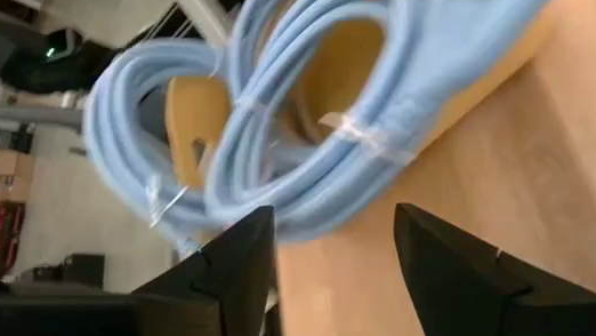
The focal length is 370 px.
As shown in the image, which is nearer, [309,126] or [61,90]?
[309,126]

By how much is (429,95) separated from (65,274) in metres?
2.763

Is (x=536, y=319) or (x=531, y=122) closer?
(x=536, y=319)

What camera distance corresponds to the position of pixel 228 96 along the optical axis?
0.841ft

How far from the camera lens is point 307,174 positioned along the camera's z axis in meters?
0.106

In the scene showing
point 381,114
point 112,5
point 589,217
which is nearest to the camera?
point 381,114

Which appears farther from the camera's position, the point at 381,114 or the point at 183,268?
the point at 381,114

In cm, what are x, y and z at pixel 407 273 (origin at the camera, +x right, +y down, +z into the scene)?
(2.8, 2.7, 9.7)

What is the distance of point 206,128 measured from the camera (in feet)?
0.810

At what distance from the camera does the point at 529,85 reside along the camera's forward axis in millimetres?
166

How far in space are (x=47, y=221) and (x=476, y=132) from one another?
4310mm

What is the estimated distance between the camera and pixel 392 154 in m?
0.088

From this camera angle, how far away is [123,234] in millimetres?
2348

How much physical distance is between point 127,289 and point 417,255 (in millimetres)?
2380

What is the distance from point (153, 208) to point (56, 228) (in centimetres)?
387.5

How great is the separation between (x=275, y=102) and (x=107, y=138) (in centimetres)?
8.3

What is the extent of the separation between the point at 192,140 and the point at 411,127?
178 mm

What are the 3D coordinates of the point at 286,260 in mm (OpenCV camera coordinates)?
(-8, 63, 255)

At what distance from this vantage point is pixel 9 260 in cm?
368.1

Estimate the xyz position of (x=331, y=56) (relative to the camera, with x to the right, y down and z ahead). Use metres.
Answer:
(0.022, -0.074, 0.242)

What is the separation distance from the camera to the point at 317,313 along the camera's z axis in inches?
8.92

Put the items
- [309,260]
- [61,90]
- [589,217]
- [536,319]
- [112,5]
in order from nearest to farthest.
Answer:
[536,319]
[589,217]
[309,260]
[61,90]
[112,5]

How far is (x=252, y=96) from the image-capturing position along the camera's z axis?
0.179 m
